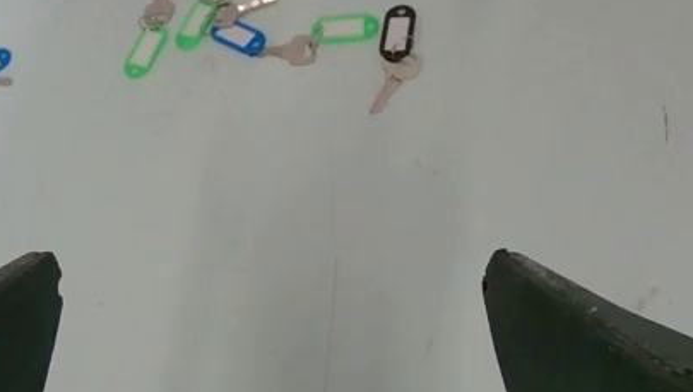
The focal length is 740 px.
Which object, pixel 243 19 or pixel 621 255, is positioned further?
pixel 243 19

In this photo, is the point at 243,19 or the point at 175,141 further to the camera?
the point at 243,19

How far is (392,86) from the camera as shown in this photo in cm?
50.6

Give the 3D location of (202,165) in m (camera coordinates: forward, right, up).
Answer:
(0.504, -0.100, 0.021)

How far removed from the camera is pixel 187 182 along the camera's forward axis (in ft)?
1.641

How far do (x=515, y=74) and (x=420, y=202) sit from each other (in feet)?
0.359

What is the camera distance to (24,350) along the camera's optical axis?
0.406ft

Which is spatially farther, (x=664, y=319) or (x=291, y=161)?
(x=291, y=161)

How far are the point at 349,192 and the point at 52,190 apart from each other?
0.218 metres

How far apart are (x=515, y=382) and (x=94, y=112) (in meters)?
0.470

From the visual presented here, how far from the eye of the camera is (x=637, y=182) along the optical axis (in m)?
0.449

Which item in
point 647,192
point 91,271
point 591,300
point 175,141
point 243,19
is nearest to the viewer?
point 591,300

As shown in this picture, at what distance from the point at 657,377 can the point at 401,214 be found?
377 mm

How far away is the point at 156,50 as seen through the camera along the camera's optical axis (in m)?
0.553

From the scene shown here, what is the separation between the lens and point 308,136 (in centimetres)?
50.0

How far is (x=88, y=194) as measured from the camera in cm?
51.0

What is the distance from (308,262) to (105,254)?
0.142 m

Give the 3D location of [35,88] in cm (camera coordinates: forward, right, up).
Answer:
(56.0, -24.7, 8.5)

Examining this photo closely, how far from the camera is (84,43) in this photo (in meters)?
0.571

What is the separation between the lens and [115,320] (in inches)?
18.32

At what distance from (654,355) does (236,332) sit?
37.5 centimetres

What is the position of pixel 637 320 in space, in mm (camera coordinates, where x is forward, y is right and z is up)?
(110, 41, -18)

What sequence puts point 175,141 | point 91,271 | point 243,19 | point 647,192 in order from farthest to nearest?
point 243,19 > point 175,141 > point 91,271 > point 647,192
